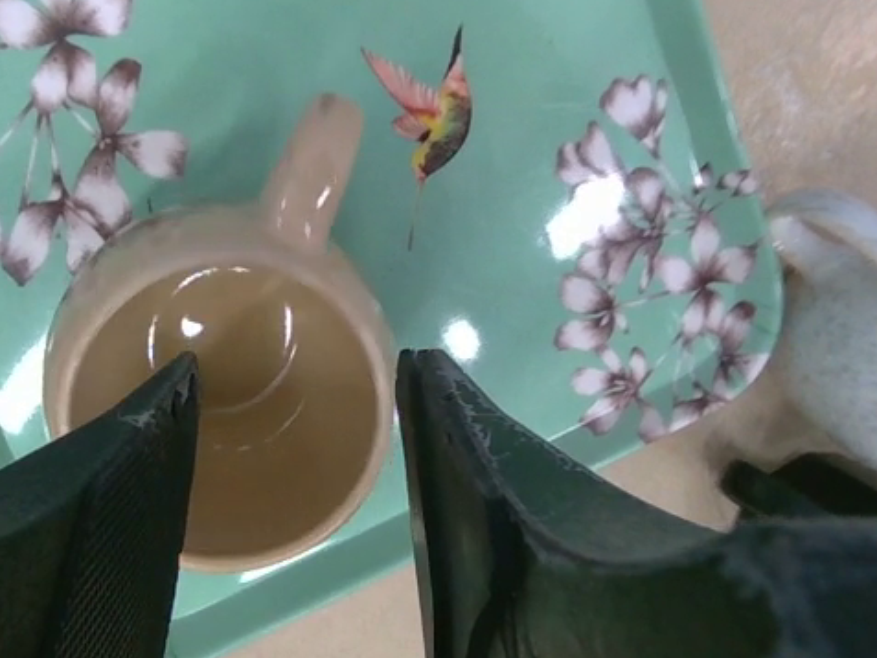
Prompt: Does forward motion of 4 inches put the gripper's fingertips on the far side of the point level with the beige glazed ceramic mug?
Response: yes

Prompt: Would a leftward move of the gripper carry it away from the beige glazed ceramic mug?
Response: no

